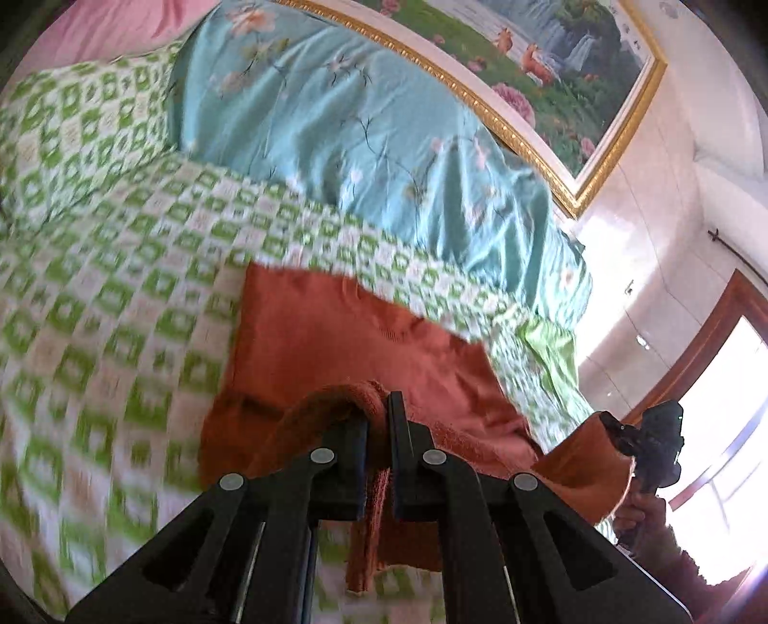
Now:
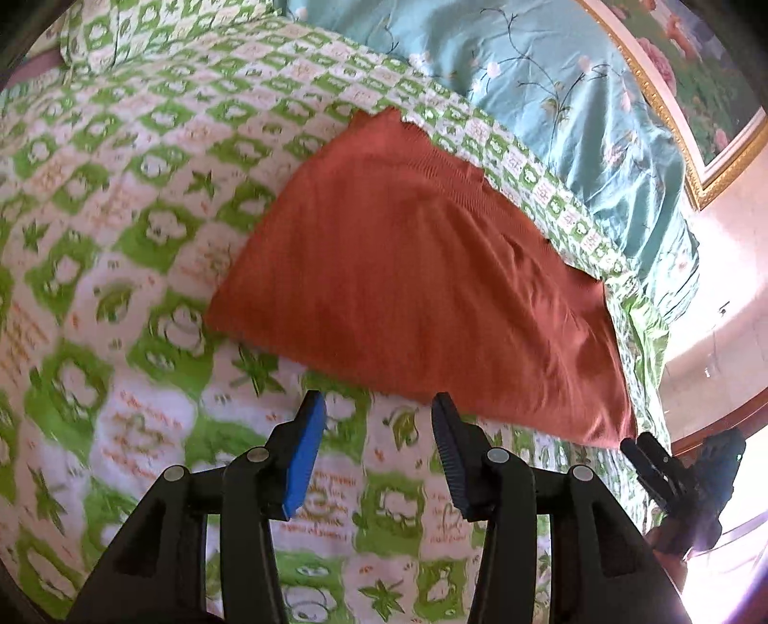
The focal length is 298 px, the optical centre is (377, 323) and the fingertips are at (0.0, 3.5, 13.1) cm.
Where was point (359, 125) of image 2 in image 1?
[255, 273]
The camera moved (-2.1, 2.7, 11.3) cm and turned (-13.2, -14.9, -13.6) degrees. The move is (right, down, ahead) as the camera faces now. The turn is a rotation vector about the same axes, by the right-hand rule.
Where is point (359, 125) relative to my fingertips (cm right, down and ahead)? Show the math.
Same point in image 1: (255, 273)
Lens distortion: too large to triangulate
Estimated depth ~ 24.4 cm
Right of the camera ~ -1.8 cm
Down from the camera ~ -19.4 cm
Offset = (right, down, depth) - fingertips = (-1.8, -19.4, 24.4) - (0.0, 3.5, 13.1) = (-1.8, -22.9, 11.3) cm
Would the fingertips close on that exact spot? no
